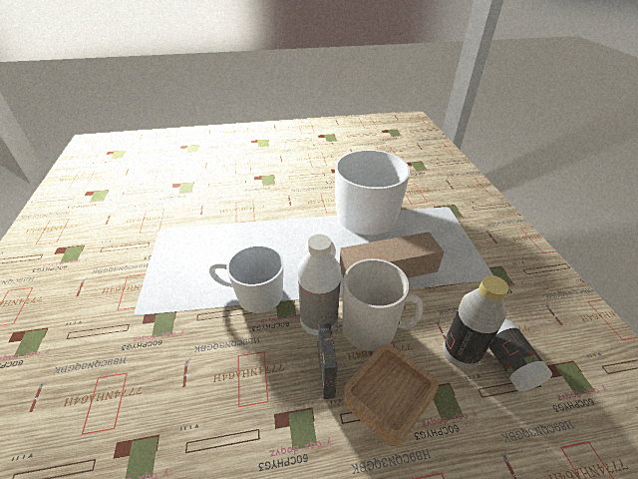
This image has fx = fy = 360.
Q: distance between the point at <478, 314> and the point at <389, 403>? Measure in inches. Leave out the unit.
6.3
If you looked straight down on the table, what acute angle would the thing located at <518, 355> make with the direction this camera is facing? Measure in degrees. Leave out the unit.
14
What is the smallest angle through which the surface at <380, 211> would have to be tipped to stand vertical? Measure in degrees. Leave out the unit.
4
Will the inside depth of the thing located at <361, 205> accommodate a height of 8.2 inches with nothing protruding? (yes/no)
No
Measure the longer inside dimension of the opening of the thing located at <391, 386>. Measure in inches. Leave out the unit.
3.3
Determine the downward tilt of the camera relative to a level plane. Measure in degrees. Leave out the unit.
42
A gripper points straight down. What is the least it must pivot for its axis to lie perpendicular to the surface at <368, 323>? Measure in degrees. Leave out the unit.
89
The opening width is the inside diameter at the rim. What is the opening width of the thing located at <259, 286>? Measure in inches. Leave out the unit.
3.2
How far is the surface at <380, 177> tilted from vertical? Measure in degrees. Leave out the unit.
4
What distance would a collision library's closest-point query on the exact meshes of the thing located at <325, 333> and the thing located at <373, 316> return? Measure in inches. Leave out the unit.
1.4
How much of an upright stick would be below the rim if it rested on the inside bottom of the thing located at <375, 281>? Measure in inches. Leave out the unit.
3.9
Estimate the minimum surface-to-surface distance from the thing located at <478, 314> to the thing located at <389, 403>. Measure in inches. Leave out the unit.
2.0
